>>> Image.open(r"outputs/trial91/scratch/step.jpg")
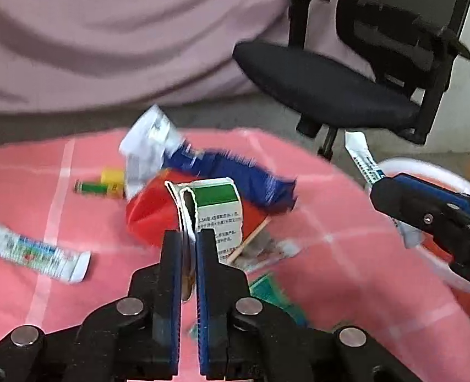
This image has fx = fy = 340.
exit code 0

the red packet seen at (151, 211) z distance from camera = 9 inches
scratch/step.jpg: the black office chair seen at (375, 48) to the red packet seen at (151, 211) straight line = 39 inches
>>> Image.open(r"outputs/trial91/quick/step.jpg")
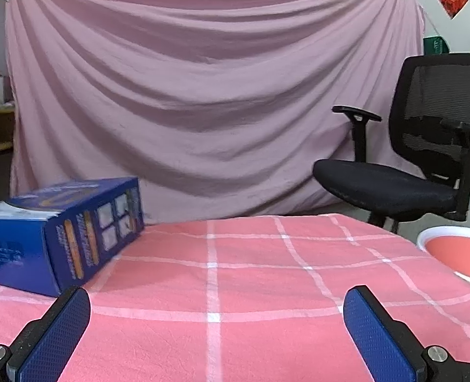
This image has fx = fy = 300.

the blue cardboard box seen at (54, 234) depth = 8 inches
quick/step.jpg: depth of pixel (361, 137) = 44 inches
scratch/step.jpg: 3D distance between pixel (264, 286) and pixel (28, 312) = 5 inches
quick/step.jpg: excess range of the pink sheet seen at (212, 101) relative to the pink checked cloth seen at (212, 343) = 36 inches
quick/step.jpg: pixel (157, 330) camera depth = 8 inches
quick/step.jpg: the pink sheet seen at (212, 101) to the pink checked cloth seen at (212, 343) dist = 40 inches
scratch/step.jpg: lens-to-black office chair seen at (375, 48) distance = 37 inches
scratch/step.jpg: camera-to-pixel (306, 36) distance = 43 inches
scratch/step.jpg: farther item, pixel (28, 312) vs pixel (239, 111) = Pixel (239, 111)
